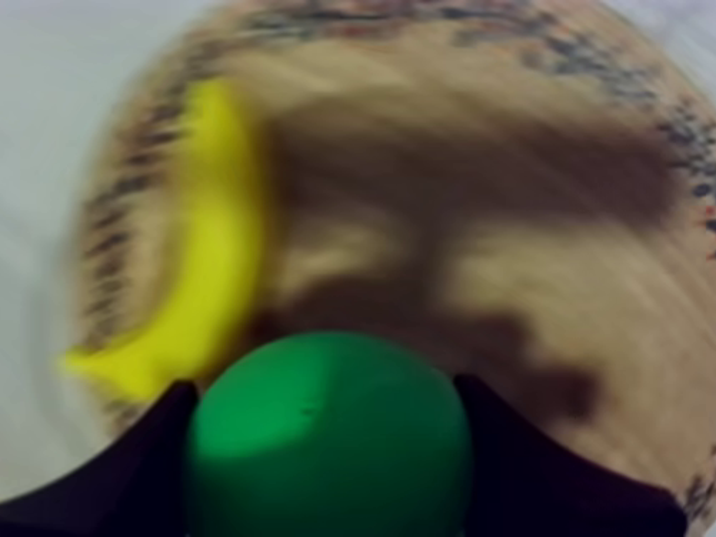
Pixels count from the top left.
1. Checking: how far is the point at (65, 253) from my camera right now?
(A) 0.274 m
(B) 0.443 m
(A) 0.274 m
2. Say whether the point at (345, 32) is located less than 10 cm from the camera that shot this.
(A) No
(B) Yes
(A) No
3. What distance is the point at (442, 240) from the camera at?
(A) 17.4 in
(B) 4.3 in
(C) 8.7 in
(C) 8.7 in
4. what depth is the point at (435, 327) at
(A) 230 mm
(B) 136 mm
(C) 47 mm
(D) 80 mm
(A) 230 mm
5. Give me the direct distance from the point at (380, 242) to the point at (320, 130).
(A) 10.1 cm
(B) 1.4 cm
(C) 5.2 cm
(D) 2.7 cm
(C) 5.2 cm
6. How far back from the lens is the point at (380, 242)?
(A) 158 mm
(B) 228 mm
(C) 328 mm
(B) 228 mm
